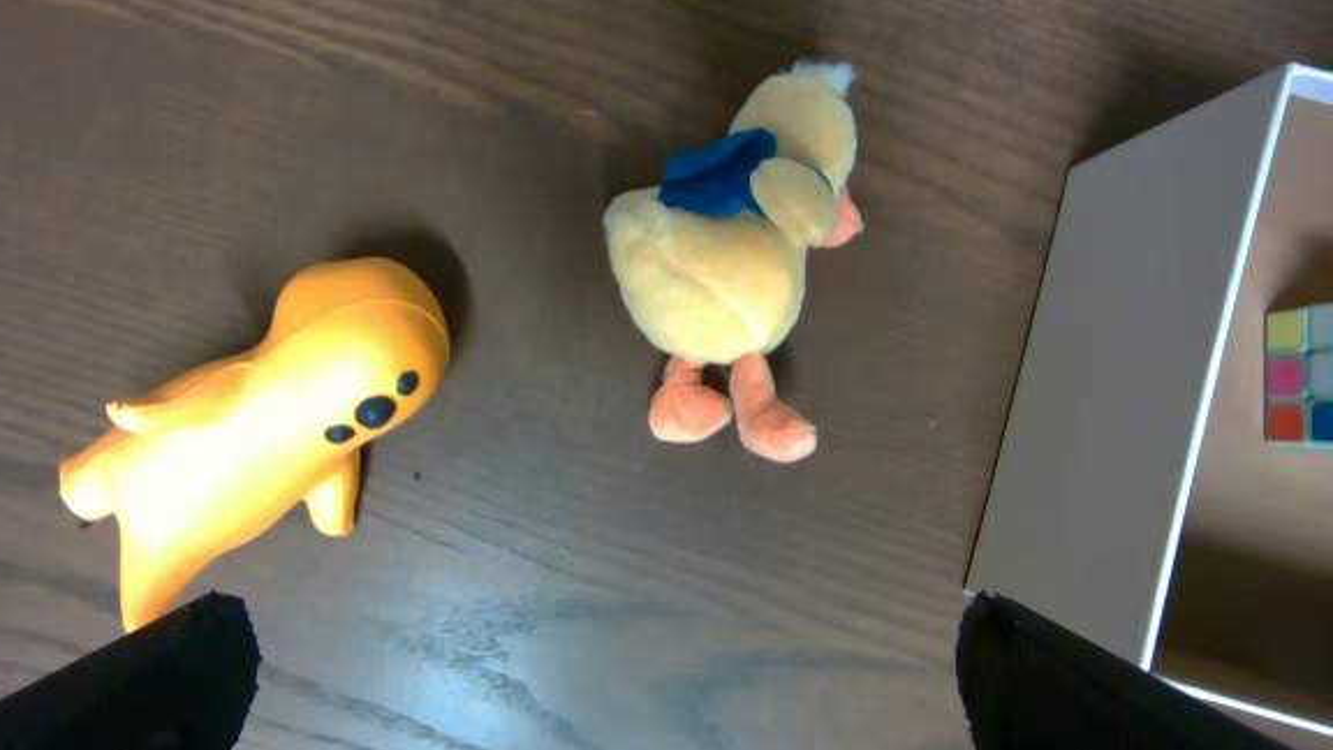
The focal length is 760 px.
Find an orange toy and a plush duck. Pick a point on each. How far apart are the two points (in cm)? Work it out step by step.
Orange toy: pixel (234, 447), depth: about 24.4 cm
Plush duck: pixel (713, 234), depth: about 25.3 cm
Gap across the image: about 17.3 cm
Depth gap = 25.3 - 24.4 = 0.9 cm
Straight-line distance = sqrt(gap across the image^2 + depth gap^2) = sqrt(17.3^2 + 0.9^2) = 17.3 cm
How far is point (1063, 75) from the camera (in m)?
0.319
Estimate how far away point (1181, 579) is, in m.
0.311
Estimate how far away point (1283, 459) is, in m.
0.313
